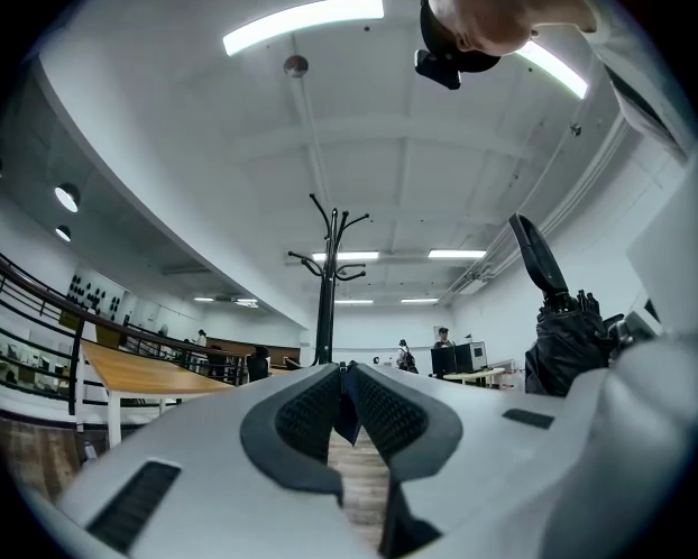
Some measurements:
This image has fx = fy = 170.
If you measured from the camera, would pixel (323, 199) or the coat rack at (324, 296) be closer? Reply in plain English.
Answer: The coat rack at (324, 296) is nearer.
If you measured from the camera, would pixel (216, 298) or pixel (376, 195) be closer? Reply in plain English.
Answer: Pixel (376, 195) is nearer.
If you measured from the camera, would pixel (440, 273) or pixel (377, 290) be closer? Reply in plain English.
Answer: Pixel (440, 273) is nearer.
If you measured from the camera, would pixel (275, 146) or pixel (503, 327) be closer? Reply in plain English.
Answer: Pixel (275, 146) is nearer.
